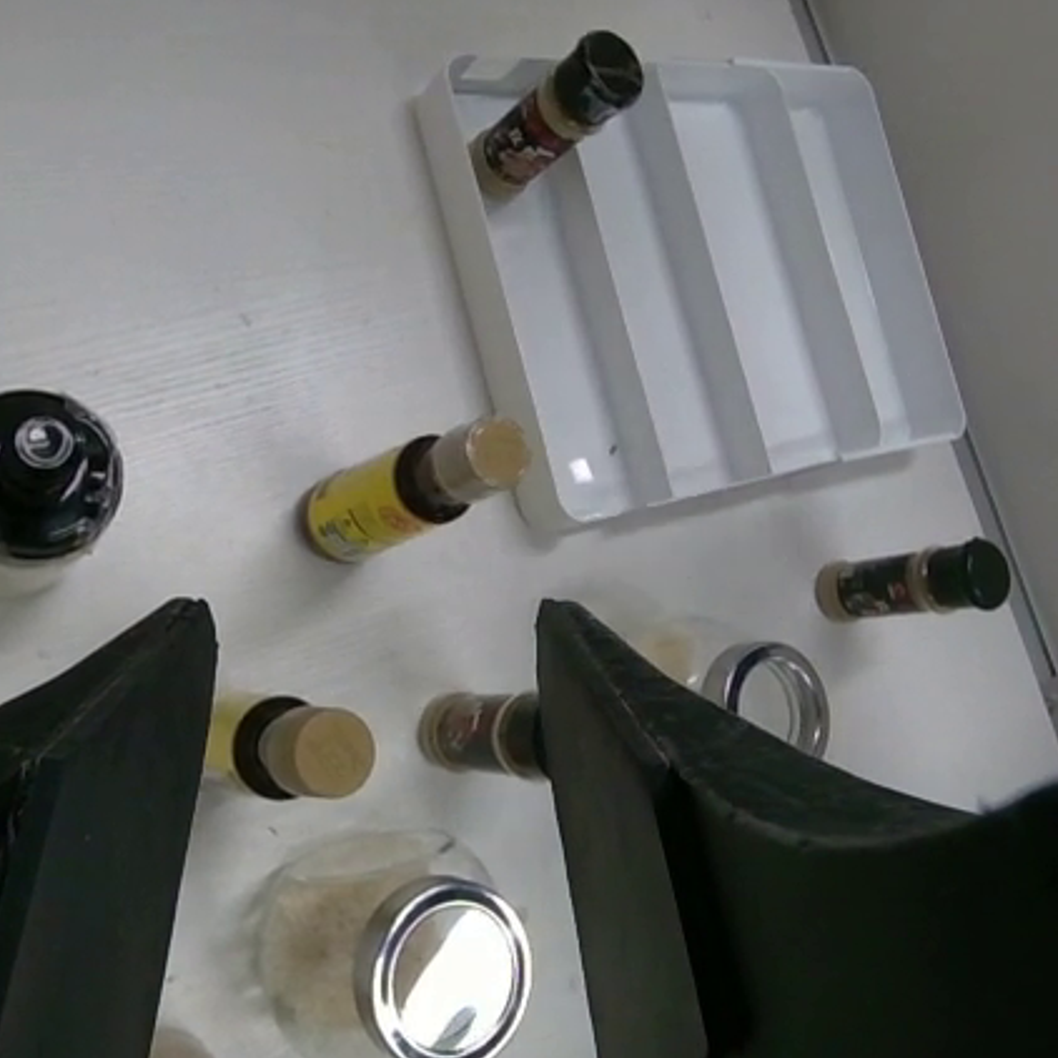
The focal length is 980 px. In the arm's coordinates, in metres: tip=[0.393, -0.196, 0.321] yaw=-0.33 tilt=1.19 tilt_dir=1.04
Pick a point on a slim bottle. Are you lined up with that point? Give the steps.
Slim bottle: at (419, 485)
Going straight down, the gripper lands at: (77, 711)
Offset right in the image: about 0.102 m
Offset up in the image: about 0.081 m
Image right, in the arm's axes = (cos(yaw), sin(yaw)) = (cos(-0.33), sin(-0.33)) = (0.946, -0.324)
Image up, in the arm's axes = (-sin(yaw), cos(yaw)) = (0.324, 0.946)
Move = offset right * image right + offset up * image up = 0.102 * (0.946, -0.324) + 0.081 * (0.324, 0.946) = (0.123, 0.044) m
Goal = tip + move = (0.393, -0.196) + (0.123, 0.044) = (0.516, -0.152) m
Distance to move = sqrt(0.123^2 + 0.044^2) = 0.131 m
Lined up (within 0.02 m)? 0.131 >= 0.02, so no
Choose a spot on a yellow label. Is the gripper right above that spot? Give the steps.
Yellow label: at (359, 520)
Going straight down, the gripper lands at: (77, 711)
Offset right in the image: about 0.101 m
Offset up in the image: about 0.080 m
Image right, in the arm's axes = (cos(yaw), sin(yaw)) = (cos(-0.33), sin(-0.33)) = (0.946, -0.324)
Image up, in the arm's axes = (-sin(yaw), cos(yaw)) = (0.324, 0.946)
Move = offset right * image right + offset up * image up = 0.101 * (0.946, -0.324) + 0.080 * (0.324, 0.946) = (0.121, 0.043) m
Goal = tip + move = (0.393, -0.196) + (0.121, 0.043) = (0.514, -0.153) m
Distance to move = sqrt(0.121^2 + 0.043^2) = 0.128 m
Lined up (within 0.02 m)? 0.128 >= 0.02, so no
